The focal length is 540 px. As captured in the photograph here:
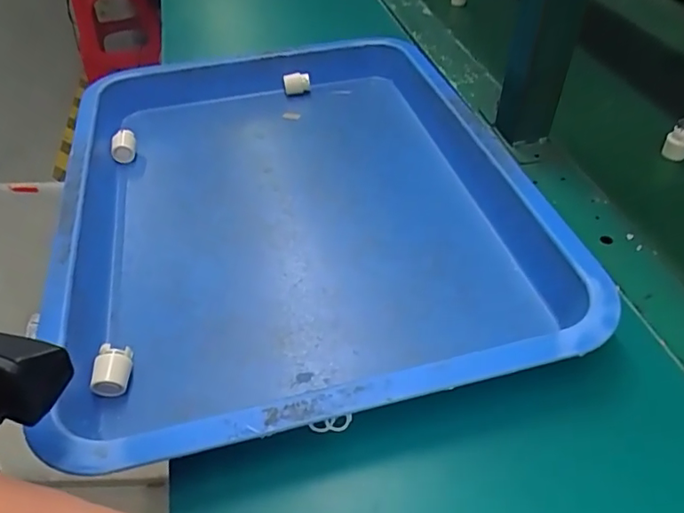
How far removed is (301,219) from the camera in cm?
43.3

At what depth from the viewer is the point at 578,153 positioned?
0.494 meters

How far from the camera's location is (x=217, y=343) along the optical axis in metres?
0.349

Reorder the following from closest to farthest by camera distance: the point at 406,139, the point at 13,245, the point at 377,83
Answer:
the point at 406,139 → the point at 377,83 → the point at 13,245

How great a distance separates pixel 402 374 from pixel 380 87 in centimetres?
40.2

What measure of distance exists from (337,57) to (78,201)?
12.93 inches

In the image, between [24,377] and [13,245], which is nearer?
[24,377]

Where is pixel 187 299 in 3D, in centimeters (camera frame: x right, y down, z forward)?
(-10.8, 3.0, 37.9)

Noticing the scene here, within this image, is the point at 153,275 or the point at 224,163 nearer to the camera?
the point at 153,275

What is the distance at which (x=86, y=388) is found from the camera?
0.321m

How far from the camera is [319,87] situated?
0.580 metres

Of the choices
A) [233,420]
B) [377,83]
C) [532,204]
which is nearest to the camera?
[233,420]

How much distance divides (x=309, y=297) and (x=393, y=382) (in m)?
0.103

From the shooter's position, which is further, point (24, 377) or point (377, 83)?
point (377, 83)

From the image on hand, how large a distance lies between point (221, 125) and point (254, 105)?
43 mm

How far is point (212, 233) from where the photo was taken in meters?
0.431

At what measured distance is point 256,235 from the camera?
41.9cm

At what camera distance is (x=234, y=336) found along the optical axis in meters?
0.351

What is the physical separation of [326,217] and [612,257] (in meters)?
0.218

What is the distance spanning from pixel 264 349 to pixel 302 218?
12.9 cm

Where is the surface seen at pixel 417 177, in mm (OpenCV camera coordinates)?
(65, -68, 465)

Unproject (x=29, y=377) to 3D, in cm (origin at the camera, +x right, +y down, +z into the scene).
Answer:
(-13.0, 5.0, 22.6)

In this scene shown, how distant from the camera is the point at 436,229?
0.441 metres
